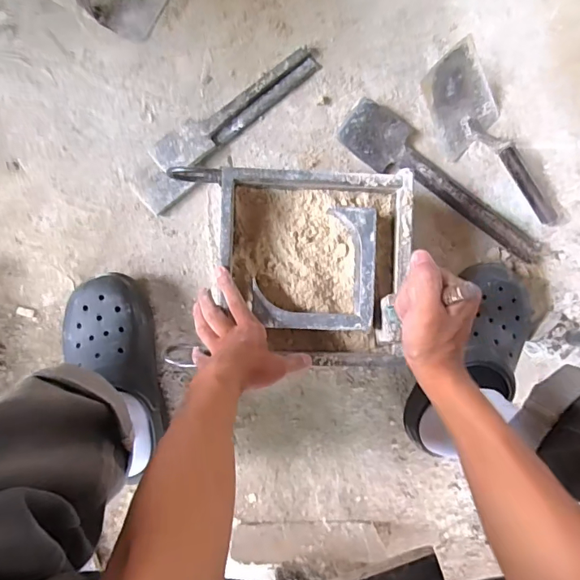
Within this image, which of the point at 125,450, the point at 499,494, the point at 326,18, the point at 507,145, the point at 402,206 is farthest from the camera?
the point at 326,18

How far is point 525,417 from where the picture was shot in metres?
0.49

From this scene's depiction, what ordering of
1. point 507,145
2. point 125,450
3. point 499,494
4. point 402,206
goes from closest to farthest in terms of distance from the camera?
1. point 499,494
2. point 125,450
3. point 402,206
4. point 507,145

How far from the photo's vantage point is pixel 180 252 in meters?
0.66

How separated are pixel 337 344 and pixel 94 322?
310 mm

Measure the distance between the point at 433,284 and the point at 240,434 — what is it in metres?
0.39

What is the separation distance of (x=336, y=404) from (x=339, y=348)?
127 millimetres

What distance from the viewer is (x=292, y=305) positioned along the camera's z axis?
0.57m

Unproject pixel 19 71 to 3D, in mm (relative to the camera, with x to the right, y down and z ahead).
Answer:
(-397, -320, 673)

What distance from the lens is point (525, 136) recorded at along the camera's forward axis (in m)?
0.69

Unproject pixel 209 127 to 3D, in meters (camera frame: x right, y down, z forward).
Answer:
(-0.115, -0.232, 0.656)

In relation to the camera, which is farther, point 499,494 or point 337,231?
point 337,231

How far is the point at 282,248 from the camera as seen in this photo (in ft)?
1.90

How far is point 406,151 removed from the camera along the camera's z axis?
0.66 m

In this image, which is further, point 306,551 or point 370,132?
point 370,132

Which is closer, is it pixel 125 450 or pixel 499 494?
pixel 499 494

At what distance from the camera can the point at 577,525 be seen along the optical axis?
0.31 m

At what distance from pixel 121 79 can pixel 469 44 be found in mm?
496

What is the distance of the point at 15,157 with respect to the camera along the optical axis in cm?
65.9

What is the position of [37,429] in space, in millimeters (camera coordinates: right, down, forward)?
(-192, 106, 348)

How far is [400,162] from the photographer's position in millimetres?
661

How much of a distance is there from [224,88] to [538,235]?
51.9 cm

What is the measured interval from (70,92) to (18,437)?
540 mm
